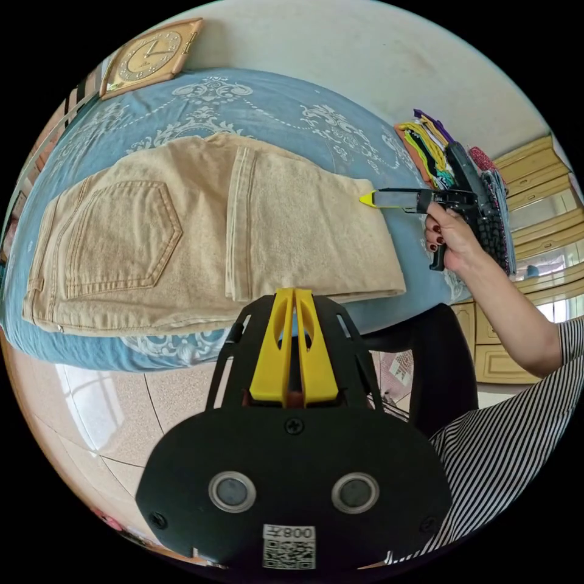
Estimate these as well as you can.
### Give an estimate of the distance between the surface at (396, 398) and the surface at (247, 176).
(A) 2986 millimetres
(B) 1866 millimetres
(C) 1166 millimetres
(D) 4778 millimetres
B

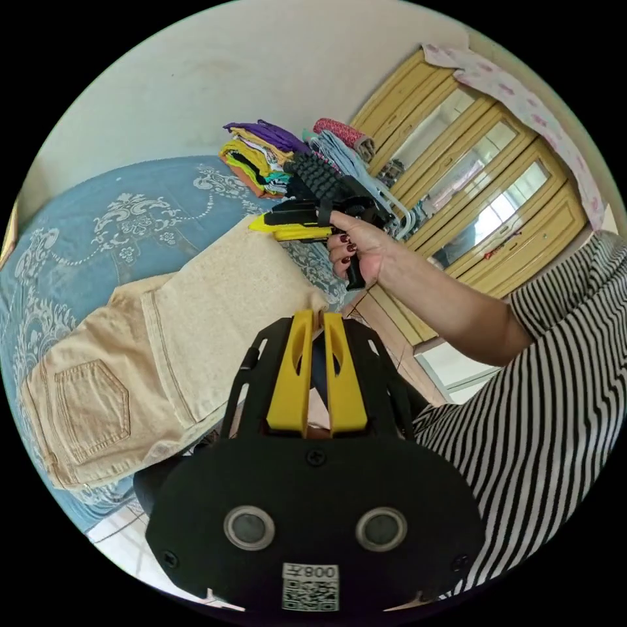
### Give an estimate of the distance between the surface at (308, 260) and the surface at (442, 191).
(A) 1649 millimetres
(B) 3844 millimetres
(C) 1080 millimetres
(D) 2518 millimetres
A

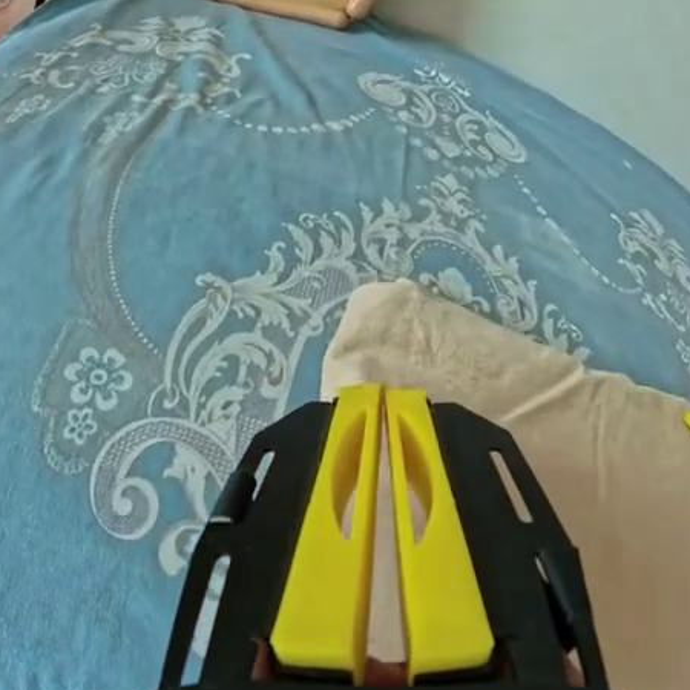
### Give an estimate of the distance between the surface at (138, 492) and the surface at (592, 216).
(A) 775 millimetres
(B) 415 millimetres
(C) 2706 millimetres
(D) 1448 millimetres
A

